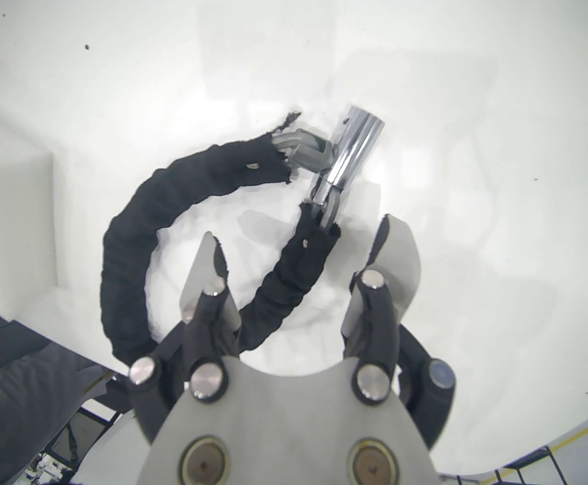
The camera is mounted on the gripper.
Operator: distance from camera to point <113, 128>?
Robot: 127 millimeters from the camera.
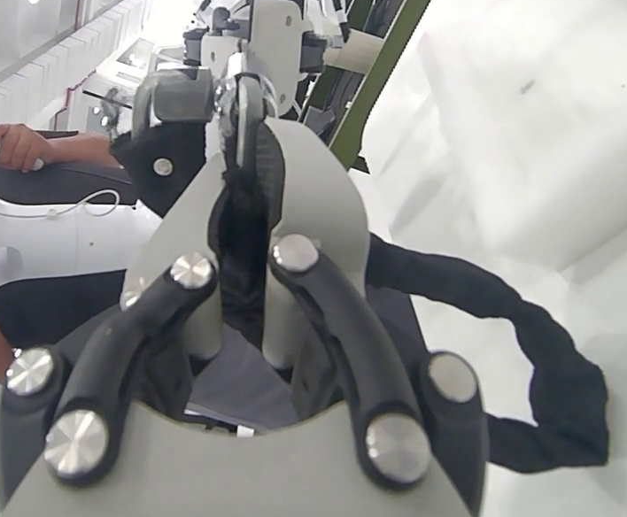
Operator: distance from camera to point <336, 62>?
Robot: 780 millimeters from the camera.
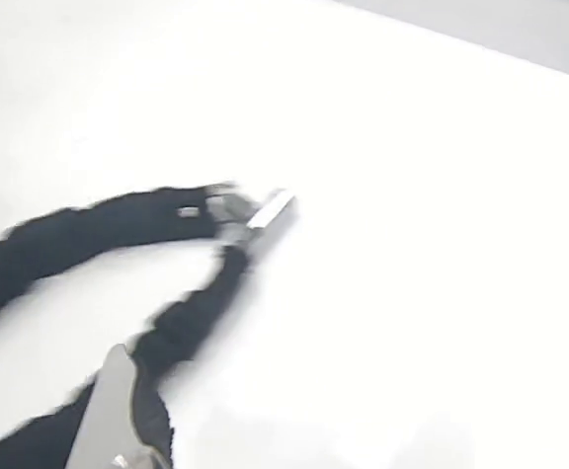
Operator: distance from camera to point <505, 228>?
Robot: 297 millimeters from the camera.
